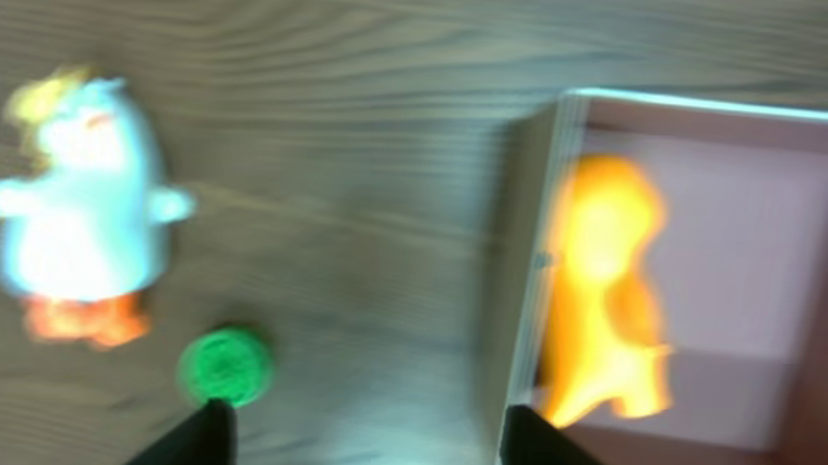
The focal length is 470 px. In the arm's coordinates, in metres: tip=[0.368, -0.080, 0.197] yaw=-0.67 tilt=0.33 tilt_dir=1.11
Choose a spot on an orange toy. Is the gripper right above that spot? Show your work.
Orange toy: pixel (604, 350)
Spot straight below the gripper: (394, 267)
Gap right in the image ≈ 0.109 m
Gap up in the image ≈ -0.031 m
Image right, in the arm's axes = (cos(yaw), sin(yaw)) = (cos(-0.67), sin(-0.67)) = (0.784, -0.621)
Image up, in the arm's axes = (-sin(yaw), cos(yaw)) = (0.621, 0.784)
Move = gap right * image right + gap up * image up = 0.109 * (0.784, -0.621) + (-0.031) * (0.621, 0.784) = (0.066, -0.092) m
Target = tip + move = (0.368, -0.080) + (0.066, -0.092) = (0.434, -0.172) m
Length of the move = sqrt(0.066^2 + (-0.092)^2) = 0.113 m
Lined up (within 0.02 m)? 0.113 >= 0.02, so no
